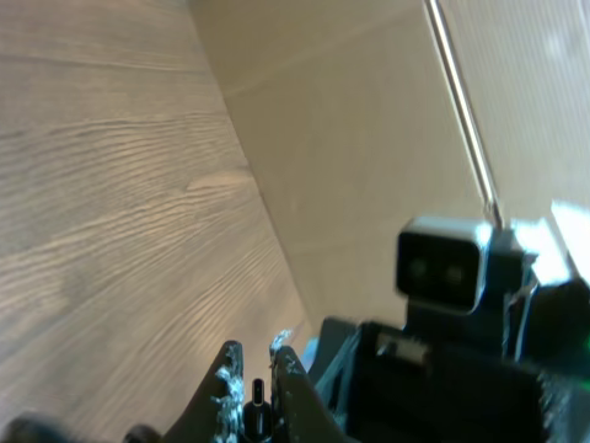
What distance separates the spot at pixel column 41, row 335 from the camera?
~37.4 cm
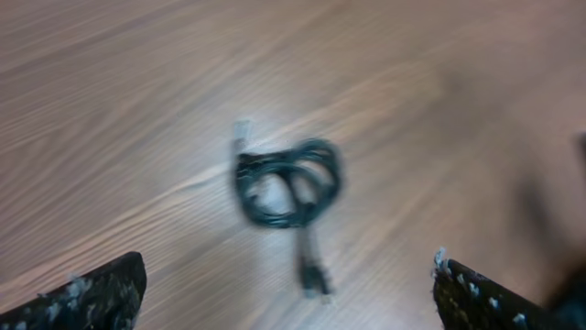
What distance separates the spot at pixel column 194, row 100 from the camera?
~36.1 cm
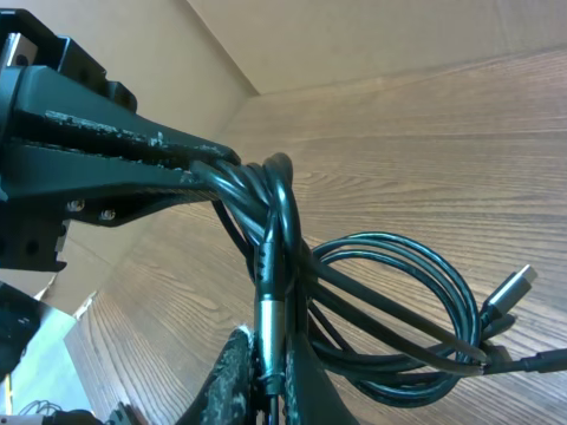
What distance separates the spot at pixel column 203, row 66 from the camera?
~105.8 cm
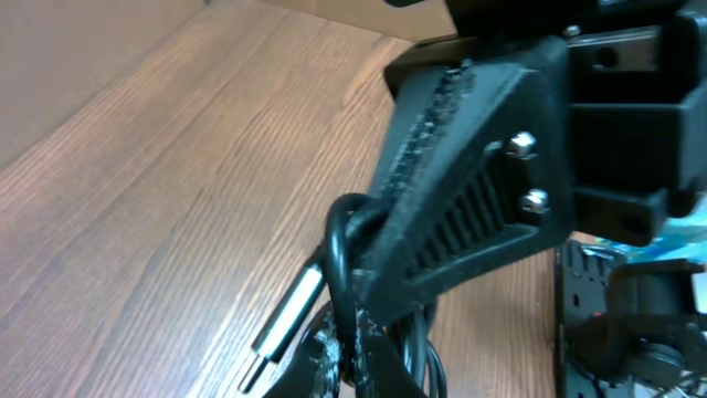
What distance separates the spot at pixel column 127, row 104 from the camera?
~57.1 cm
